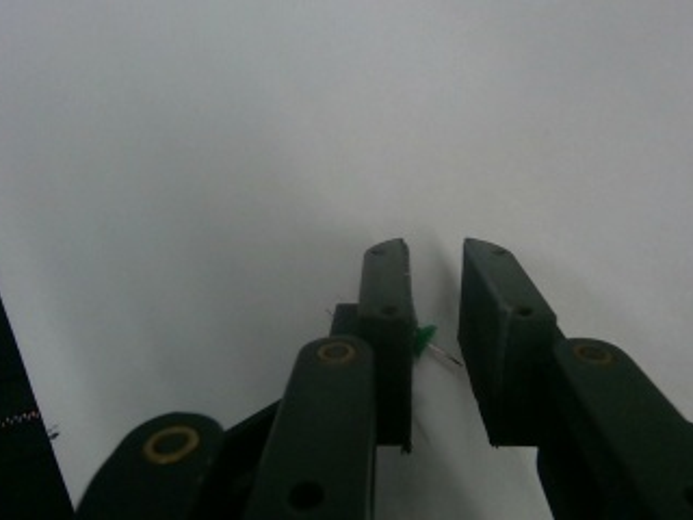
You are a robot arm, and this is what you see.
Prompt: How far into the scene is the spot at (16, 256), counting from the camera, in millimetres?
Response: 143 mm.

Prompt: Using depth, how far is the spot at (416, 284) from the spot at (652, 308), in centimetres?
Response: 6.0 cm.

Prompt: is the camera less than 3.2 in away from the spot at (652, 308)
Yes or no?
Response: No.

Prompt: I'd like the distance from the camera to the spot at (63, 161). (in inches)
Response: 5.7 in.

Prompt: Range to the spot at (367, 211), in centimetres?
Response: 12.7 cm.

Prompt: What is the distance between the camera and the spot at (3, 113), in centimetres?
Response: 15.0 cm.

